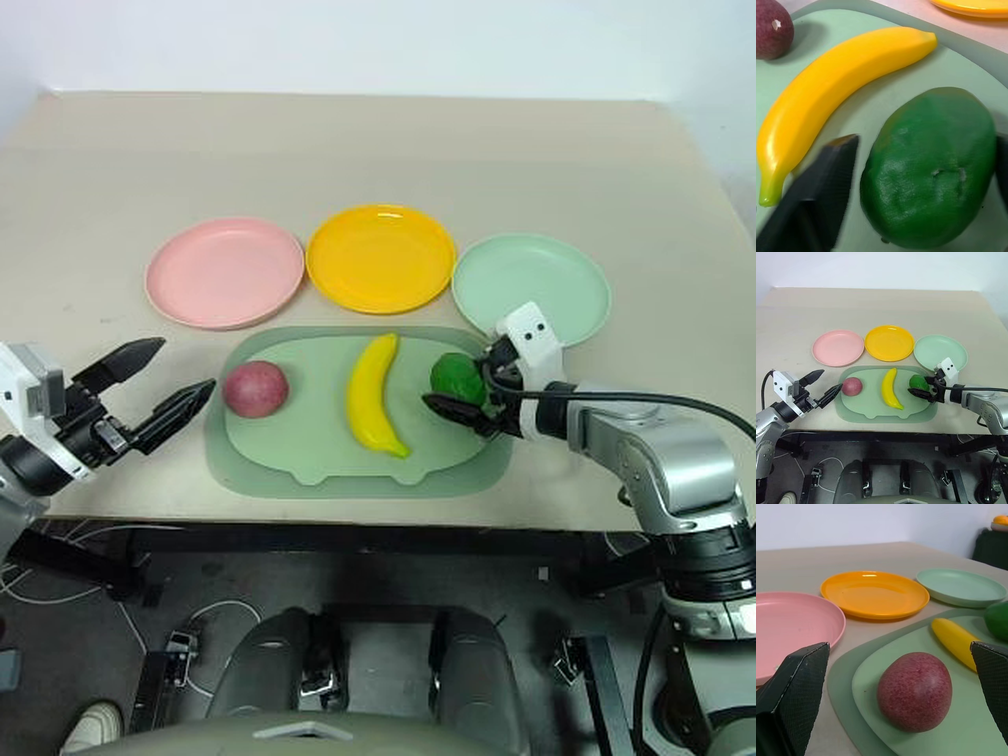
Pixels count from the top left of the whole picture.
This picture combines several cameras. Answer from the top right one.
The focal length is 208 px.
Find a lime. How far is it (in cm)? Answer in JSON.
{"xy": [934, 168], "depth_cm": 7.4}
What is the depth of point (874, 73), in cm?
15.3
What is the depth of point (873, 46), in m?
0.150
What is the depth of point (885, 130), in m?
0.090
